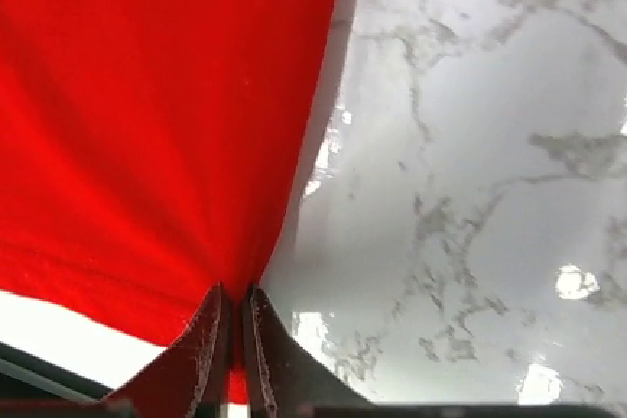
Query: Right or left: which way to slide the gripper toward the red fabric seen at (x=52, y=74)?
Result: left
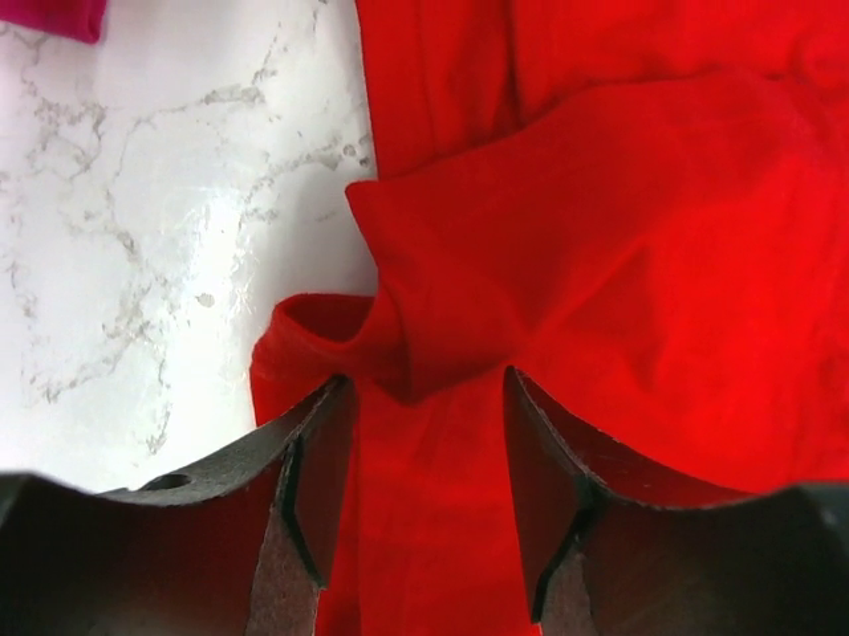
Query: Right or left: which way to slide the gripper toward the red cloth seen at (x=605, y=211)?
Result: right
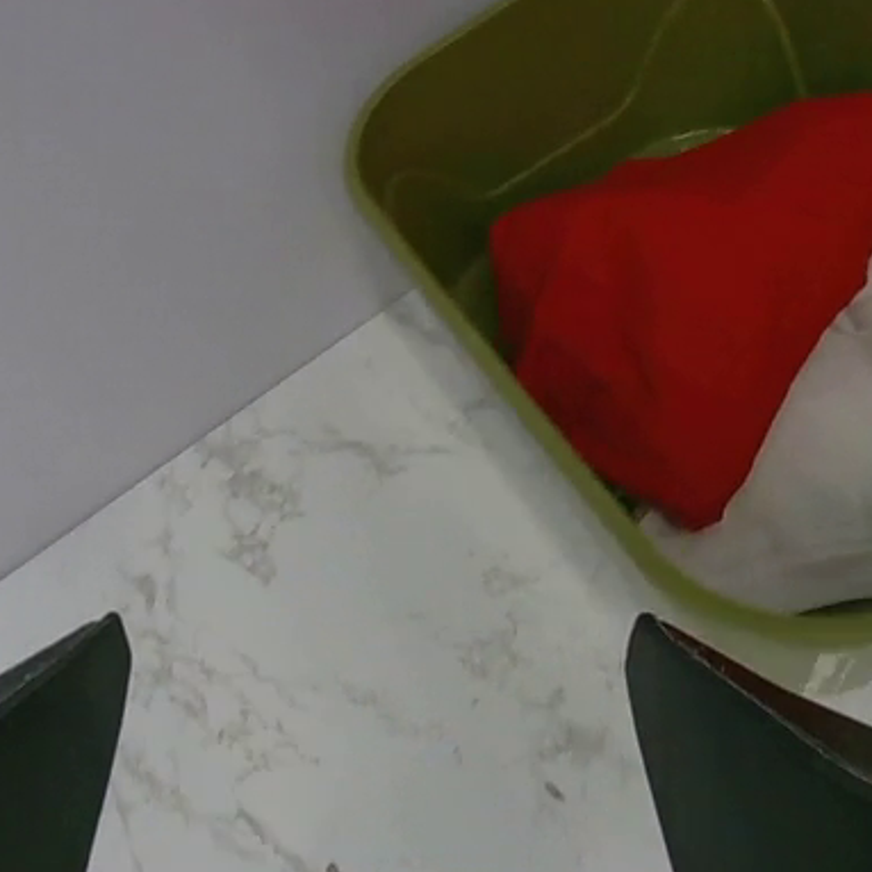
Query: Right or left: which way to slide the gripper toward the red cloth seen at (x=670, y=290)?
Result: right
